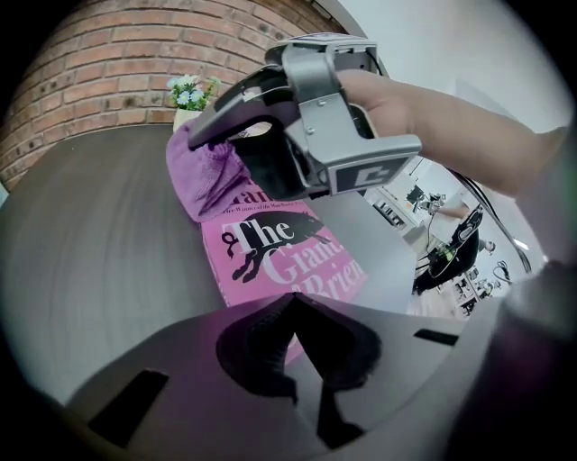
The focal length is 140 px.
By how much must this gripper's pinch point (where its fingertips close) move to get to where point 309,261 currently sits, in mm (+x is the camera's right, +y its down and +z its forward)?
(13, -14, 39)

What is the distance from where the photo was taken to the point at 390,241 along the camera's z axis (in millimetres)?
374

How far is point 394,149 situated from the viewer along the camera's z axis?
6.9 cm

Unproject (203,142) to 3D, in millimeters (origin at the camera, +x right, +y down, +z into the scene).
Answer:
(-91, -87, 113)

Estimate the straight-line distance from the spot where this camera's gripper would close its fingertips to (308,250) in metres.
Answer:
0.06

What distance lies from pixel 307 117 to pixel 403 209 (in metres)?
1.44

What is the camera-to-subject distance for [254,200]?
0.18m

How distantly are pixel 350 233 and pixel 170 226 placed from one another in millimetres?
319

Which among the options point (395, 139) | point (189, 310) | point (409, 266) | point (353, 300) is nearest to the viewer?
point (395, 139)

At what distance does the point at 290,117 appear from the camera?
0.11 m

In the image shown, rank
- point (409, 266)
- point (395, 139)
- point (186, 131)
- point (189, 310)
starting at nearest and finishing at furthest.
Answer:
point (395, 139) < point (189, 310) < point (186, 131) < point (409, 266)

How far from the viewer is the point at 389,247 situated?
13.41 inches

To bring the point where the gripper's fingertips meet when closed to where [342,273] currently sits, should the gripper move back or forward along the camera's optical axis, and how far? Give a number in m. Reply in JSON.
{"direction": "forward", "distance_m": 0.046}

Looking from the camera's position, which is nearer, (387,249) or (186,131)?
(186,131)

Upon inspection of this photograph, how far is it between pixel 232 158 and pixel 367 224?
38.5 centimetres

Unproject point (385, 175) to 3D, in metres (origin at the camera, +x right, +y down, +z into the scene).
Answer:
(0.081, -0.044, 0.100)

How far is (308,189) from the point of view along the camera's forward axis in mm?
130

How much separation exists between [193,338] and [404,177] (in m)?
1.64

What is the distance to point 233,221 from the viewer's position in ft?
0.47

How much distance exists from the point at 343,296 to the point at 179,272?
171 millimetres

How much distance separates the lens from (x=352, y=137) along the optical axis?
2.99 inches

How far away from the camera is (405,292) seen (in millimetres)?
235

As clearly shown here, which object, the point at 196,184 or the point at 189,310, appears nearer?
the point at 189,310

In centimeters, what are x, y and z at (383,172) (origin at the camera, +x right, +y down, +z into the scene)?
(7.7, -4.5, 9.6)

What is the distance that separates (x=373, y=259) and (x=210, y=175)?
319 mm

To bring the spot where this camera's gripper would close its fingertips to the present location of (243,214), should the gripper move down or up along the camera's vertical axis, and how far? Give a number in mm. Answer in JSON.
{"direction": "up", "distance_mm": 67}

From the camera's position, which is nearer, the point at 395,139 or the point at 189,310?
the point at 395,139
